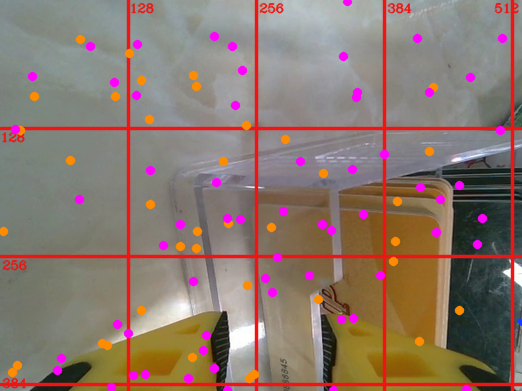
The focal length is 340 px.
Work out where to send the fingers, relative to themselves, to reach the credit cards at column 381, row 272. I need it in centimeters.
2.9 right / 1.5 up / 0.6 forward
